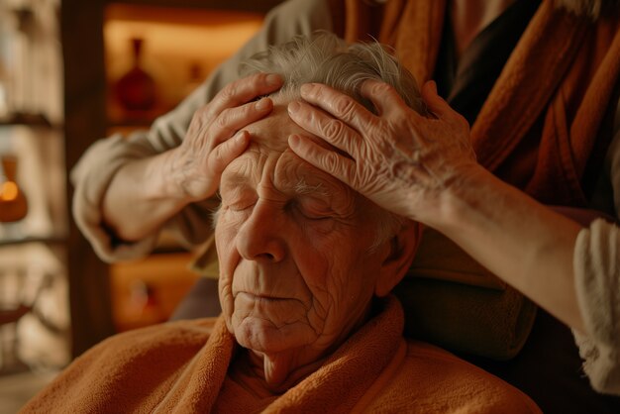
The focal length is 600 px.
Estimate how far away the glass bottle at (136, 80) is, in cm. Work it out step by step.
Edges: (132, 39), (151, 109)
Physical size ≈ 37.4 cm
Size in pixels = sqrt((151 - 132)^2 + (109 - 39)^2) = 73 px
Depth = focal length * physical size / size in pixels = 600 * 37.4 / 73 = 307.4 cm
